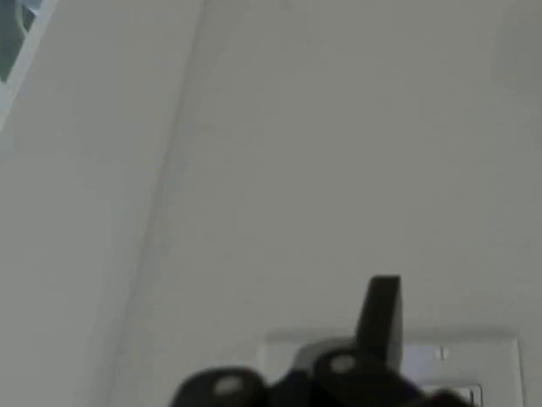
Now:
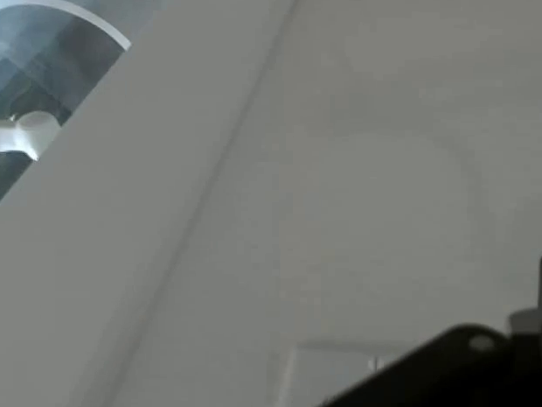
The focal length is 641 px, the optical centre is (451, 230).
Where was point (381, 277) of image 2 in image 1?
[336, 257]
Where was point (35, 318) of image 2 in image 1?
[26, 328]
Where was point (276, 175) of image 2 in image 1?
[228, 149]
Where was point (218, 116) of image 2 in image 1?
[162, 82]
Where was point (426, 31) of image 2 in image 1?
out of view
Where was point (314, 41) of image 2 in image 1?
out of view
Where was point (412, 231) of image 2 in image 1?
[362, 205]
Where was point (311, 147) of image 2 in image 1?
[259, 112]
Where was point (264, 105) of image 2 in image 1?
[207, 62]
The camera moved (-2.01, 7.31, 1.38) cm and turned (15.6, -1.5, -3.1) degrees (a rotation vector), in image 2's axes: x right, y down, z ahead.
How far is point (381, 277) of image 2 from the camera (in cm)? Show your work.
Same point in image 1: (336, 257)
Lens distortion: small
Corrected for the turn = (336, 257) rotated by (-15.6, 1.5, 3.1) degrees = (342, 432)
Disparity in y = 432 - 277 = 155 px
Pixels from centre = 432 - 230 = 202 px
Depth = (focal length · move down - pixels from centre · move ahead) / disparity = (641 · 7.31 - 202 · 1.38) / 155 = (4685.71 - 278.76) / 155 = 4406.95 / 155 = 28.4 cm
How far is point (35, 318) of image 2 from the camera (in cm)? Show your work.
Same point in image 1: (26, 328)
Lens distortion: small
Corrected for the turn = (26, 328) rotated by (-15.6, 1.5, 3.1) degrees = (8, 490)
Disparity in y = 490 - 318 = 172 px
Pixels from centre = 490 - 230 = 260 px
Depth = (focal length · move down - pixels from centre · move ahead) / disparity = (641 · 7.31 - 260 · 1.38) / 172 = (4685.71 - 358.8) / 172 = 4326.91 / 172 = 25.2 cm
